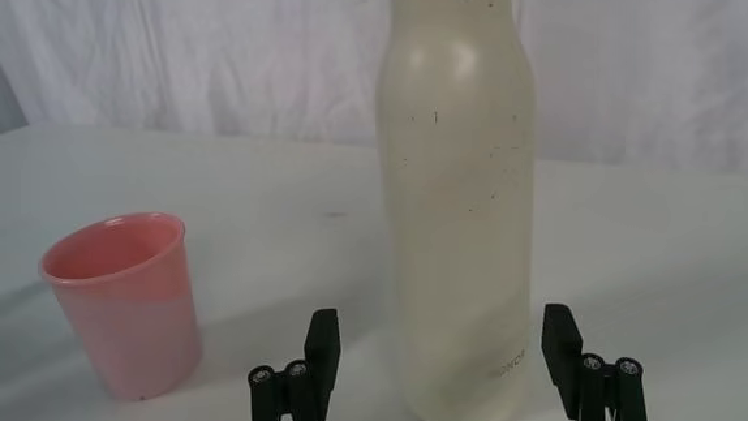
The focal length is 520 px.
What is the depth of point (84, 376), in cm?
29.8
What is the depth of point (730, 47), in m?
0.51
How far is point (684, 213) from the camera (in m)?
0.43
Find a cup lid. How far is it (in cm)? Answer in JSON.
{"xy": [123, 303], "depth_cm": 24.7}
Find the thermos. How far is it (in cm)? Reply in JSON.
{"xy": [456, 189], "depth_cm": 19.1}
